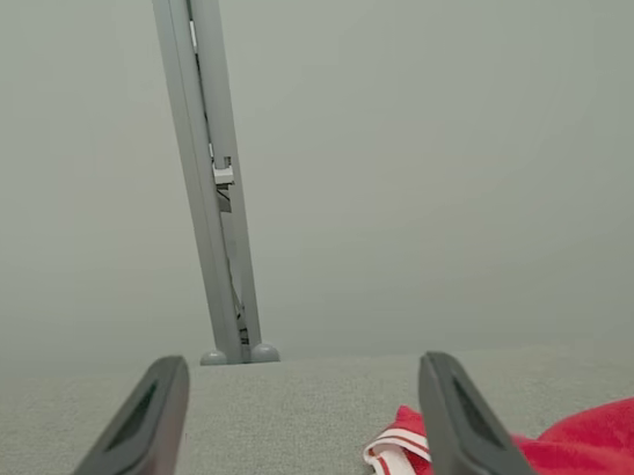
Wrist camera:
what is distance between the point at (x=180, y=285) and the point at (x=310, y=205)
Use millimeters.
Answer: 207
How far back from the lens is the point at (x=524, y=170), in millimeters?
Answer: 715
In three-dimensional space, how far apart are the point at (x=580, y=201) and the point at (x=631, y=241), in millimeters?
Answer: 89
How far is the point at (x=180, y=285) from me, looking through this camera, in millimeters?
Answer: 764
